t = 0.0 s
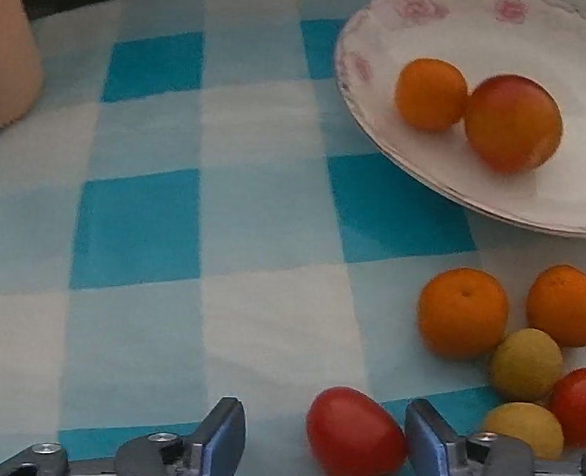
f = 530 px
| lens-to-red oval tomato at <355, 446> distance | 5.4 inches. |
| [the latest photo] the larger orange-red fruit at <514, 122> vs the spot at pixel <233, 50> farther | The spot at pixel <233, 50>. |
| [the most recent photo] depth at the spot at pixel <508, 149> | 8.1 inches. |
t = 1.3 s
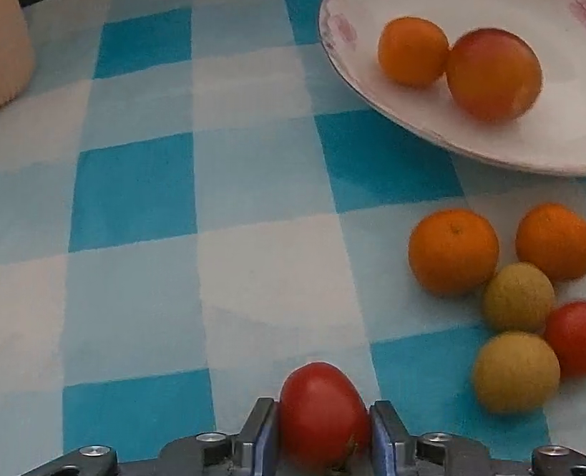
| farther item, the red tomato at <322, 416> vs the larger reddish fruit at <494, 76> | The larger reddish fruit. |
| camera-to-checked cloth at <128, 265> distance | 8.1 inches. |
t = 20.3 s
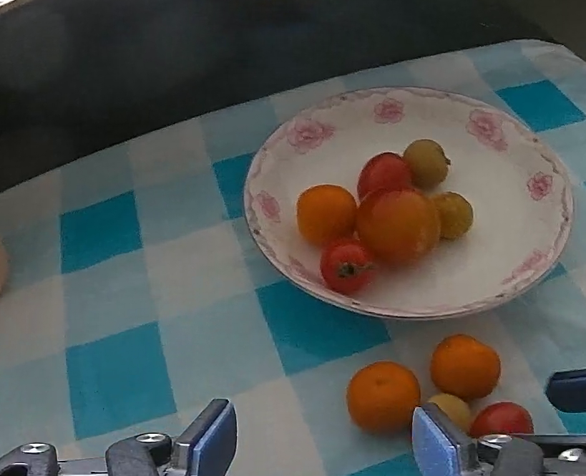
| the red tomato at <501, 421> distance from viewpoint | 8.0 inches. |
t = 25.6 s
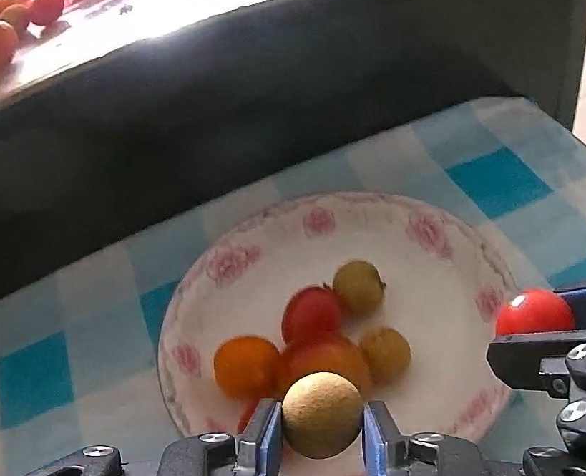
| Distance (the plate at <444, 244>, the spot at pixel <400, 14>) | 6.2 inches. |
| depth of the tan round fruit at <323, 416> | 5.6 inches. |
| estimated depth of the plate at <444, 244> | 11.5 inches. |
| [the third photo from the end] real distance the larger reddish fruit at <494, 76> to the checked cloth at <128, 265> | 6.7 inches. |
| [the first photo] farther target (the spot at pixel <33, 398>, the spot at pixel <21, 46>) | The spot at pixel <21, 46>. |
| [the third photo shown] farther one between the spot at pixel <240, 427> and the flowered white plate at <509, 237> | The flowered white plate at <509, 237>. |
